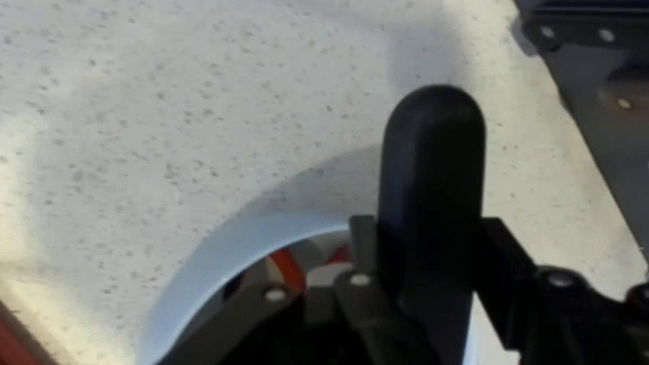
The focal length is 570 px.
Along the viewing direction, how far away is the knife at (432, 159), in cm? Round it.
15
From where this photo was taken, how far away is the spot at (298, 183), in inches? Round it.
12
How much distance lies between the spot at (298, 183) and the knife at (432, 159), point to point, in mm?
169
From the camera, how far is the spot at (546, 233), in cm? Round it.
42
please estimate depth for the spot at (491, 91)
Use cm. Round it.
36
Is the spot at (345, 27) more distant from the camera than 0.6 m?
no
